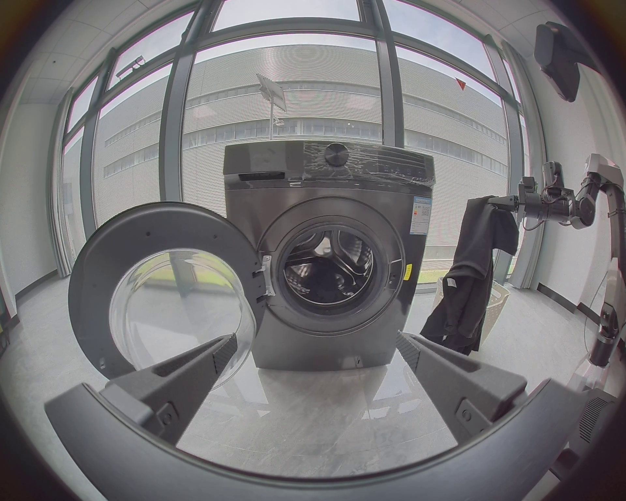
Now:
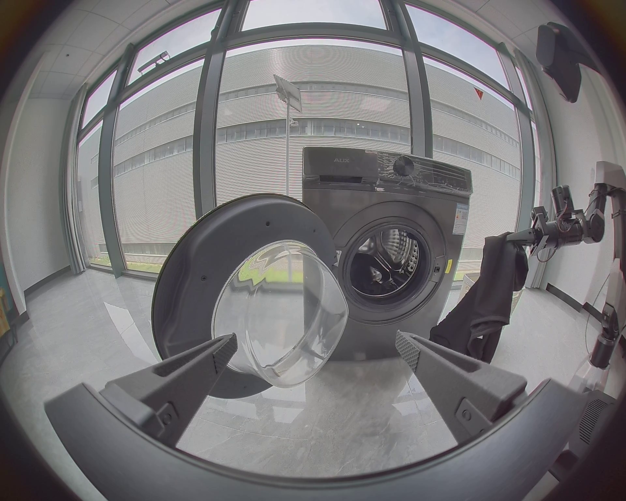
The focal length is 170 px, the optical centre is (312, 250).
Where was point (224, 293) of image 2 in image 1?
[116, 300]
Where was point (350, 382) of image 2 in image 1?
[300, 395]
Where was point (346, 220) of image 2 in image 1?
[273, 222]
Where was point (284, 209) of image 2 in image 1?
[168, 217]
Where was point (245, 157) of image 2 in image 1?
[209, 158]
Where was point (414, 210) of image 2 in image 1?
[355, 207]
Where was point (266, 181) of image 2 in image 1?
hidden
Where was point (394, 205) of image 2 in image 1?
[329, 202]
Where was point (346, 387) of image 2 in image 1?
[295, 399]
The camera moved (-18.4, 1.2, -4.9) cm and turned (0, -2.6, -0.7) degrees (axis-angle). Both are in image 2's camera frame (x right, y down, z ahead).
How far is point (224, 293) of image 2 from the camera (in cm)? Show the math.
Match in image 1: (116, 300)
Lens distortion: too large to triangulate
Depth by eye ≈ 23.2 cm
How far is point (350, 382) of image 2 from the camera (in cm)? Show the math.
Match in image 1: (300, 395)
Lens distortion: too large to triangulate
Depth by eye ≈ 57.7 cm
